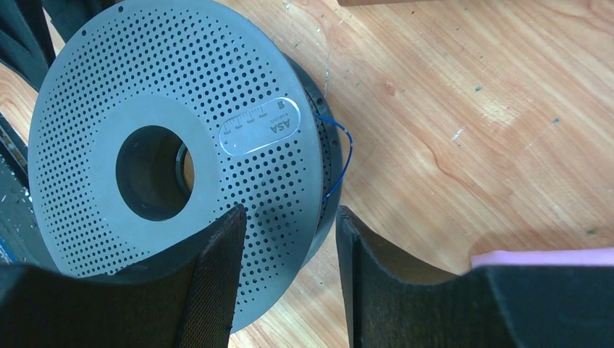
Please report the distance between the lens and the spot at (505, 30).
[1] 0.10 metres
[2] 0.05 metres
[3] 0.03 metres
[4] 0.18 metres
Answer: 4
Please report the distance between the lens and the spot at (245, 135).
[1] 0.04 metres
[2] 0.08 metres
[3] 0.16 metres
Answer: 3
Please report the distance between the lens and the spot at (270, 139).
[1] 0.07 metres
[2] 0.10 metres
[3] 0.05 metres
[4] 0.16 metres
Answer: 4
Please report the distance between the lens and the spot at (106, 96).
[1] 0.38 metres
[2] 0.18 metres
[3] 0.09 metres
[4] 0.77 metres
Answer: 2
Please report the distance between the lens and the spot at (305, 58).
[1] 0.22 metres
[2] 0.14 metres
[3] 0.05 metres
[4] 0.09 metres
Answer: 1
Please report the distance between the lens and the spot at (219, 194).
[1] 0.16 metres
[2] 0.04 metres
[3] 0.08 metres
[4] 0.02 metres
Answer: 1
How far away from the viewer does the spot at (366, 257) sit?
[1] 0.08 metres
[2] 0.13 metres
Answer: 1
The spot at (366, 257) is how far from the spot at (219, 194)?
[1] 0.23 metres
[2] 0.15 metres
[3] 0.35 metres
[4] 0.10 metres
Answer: 4
